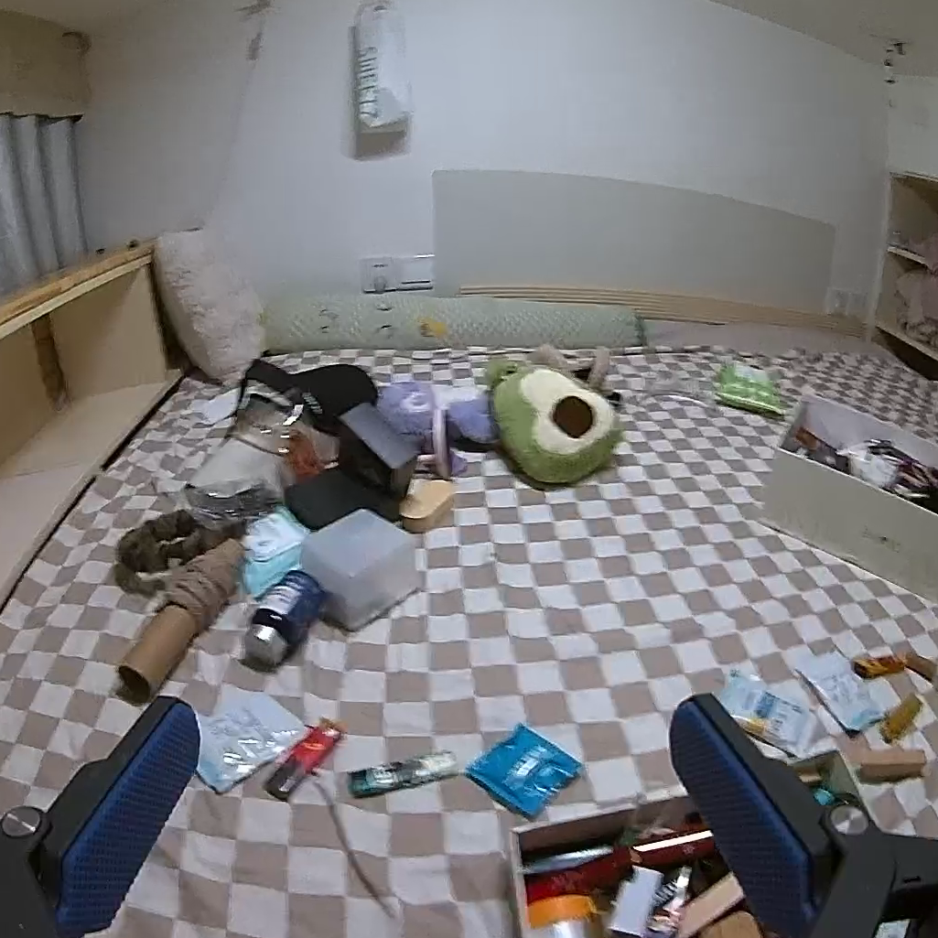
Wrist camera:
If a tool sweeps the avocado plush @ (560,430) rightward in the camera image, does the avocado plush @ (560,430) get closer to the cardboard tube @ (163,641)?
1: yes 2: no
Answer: 2
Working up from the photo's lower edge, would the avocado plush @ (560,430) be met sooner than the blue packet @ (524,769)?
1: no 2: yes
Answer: 1
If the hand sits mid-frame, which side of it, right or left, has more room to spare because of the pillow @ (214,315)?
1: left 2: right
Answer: 2
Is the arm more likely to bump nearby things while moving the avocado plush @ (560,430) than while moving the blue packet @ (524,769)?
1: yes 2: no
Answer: 1
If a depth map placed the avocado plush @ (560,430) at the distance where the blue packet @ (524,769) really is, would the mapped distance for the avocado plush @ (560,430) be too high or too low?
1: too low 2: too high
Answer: 1
